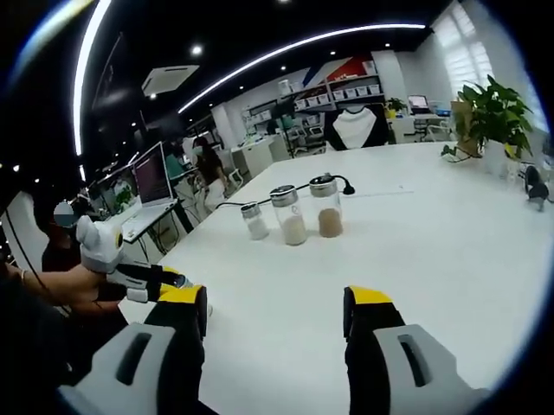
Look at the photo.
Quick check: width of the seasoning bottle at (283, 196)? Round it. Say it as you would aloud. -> Five centimetres.
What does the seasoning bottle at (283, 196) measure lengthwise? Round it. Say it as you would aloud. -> Thirteen centimetres.
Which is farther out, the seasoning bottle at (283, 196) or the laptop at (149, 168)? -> The laptop.
